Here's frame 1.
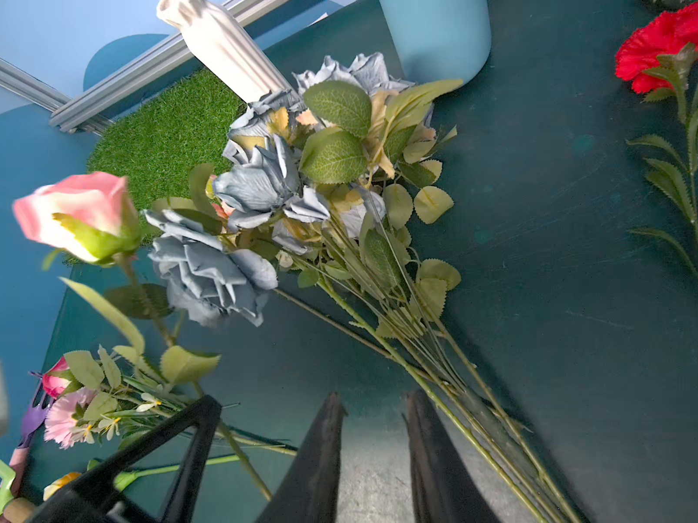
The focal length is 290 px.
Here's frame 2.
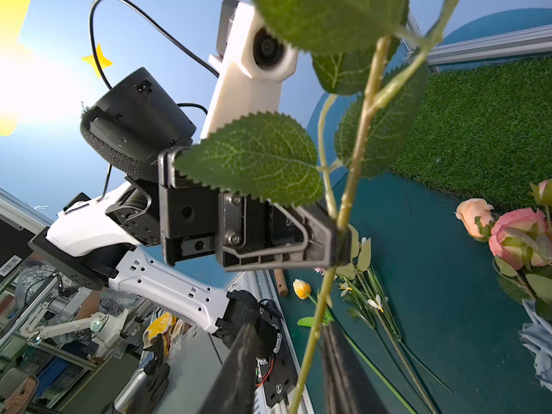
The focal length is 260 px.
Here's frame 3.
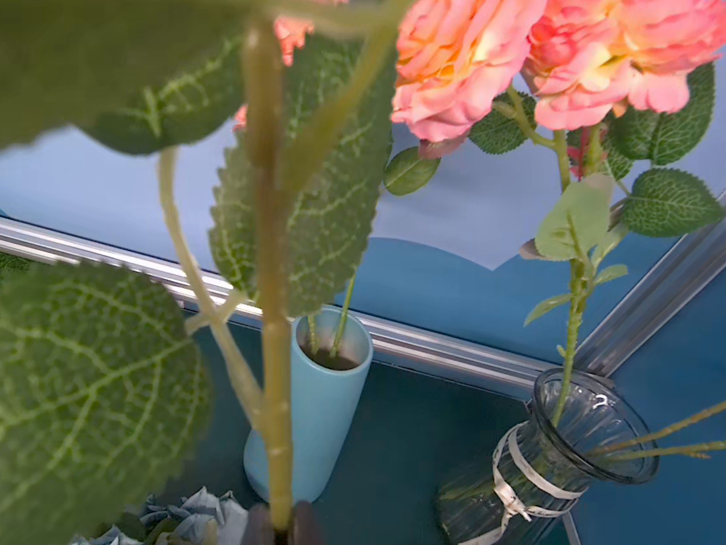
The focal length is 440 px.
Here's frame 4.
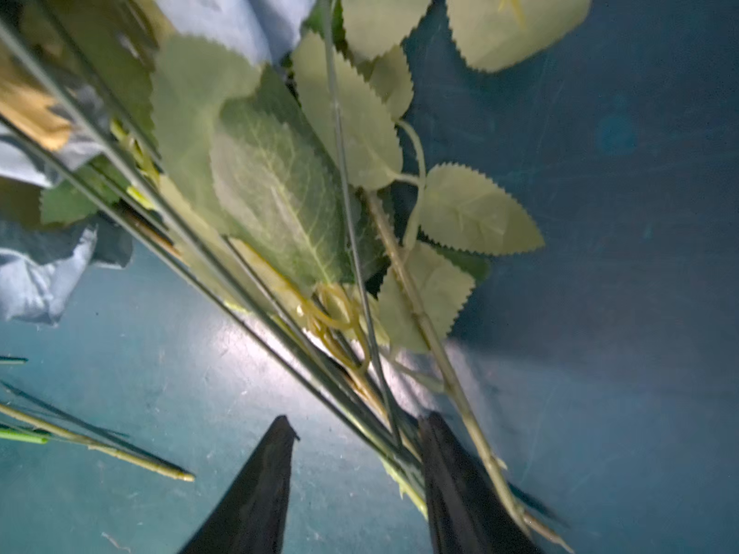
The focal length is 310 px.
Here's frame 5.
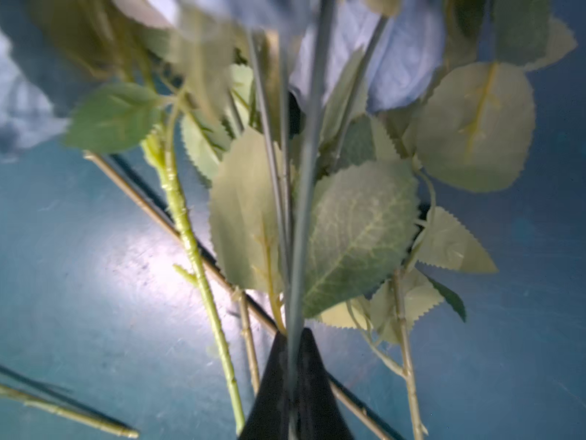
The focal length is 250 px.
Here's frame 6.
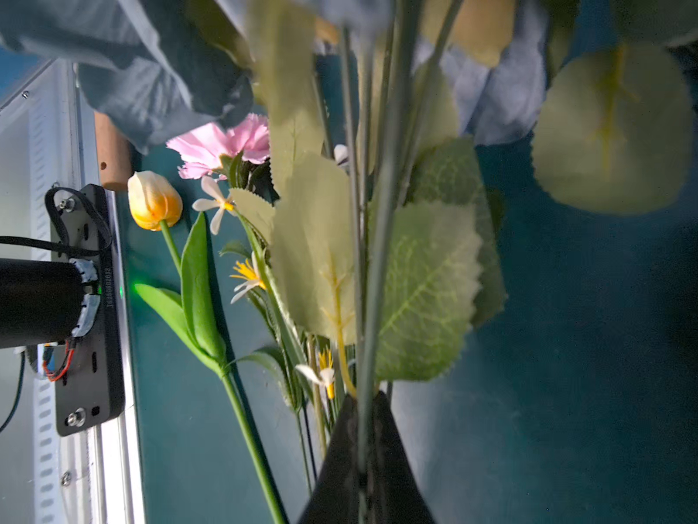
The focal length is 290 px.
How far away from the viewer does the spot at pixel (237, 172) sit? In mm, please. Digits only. 173
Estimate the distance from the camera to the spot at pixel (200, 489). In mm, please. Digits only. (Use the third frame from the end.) 173
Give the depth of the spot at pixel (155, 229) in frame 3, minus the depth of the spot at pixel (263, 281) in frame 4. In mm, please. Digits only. 437
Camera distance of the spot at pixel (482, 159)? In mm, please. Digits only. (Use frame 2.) 460
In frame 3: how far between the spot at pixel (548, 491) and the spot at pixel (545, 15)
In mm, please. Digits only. 360
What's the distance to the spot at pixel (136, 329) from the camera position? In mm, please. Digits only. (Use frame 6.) 250
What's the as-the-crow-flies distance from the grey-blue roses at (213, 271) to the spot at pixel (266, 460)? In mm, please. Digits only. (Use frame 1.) 222
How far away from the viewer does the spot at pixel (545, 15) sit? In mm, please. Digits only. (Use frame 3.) 188
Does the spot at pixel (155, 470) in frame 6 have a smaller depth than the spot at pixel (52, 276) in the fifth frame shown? No.
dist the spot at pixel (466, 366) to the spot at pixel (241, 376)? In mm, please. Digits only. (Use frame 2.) 369
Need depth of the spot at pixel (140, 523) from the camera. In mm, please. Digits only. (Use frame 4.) 188
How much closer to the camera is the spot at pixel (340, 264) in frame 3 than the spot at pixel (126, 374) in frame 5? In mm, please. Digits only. 50
